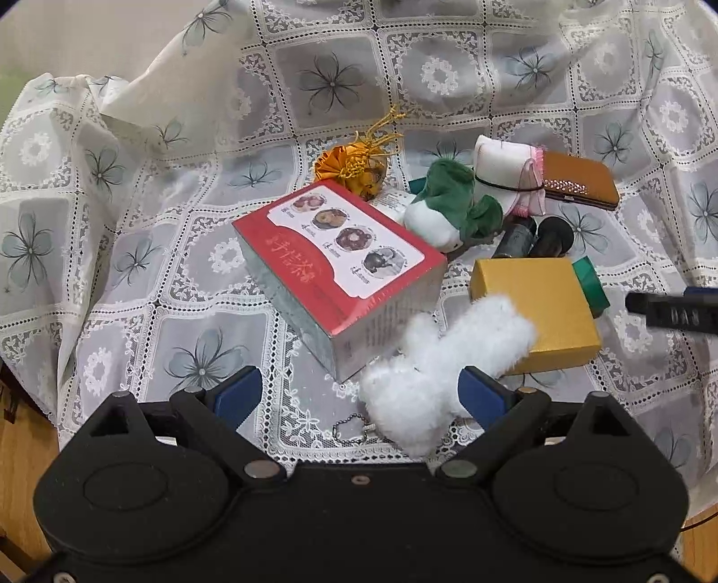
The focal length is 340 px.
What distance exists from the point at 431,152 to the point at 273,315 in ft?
0.91

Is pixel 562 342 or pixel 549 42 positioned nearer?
pixel 562 342

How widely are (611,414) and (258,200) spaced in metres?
0.36

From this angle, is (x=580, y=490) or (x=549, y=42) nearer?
(x=580, y=490)

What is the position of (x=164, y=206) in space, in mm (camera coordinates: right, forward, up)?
(-245, 356, 107)

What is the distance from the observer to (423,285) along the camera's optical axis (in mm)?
208

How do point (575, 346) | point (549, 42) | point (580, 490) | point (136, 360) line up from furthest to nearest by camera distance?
point (549, 42), point (136, 360), point (575, 346), point (580, 490)

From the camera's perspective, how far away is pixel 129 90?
0.835 ft

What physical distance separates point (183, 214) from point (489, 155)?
330 millimetres

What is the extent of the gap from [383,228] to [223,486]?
19.8 centimetres

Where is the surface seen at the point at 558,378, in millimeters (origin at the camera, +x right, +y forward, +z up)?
(139, 202, -61)

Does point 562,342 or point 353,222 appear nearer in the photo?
point 562,342

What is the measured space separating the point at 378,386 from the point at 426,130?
12.09 inches

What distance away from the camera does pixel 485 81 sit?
302 millimetres

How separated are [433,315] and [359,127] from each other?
0.25 m

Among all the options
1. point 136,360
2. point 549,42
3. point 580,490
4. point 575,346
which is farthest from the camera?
point 549,42

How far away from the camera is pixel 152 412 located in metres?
0.08

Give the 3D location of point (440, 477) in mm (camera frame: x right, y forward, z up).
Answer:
(15, 55, -35)

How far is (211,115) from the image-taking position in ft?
1.10

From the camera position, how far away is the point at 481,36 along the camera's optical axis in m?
0.27

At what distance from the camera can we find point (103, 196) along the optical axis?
0.31m

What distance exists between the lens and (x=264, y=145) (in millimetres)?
382

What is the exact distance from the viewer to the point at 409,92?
312 millimetres
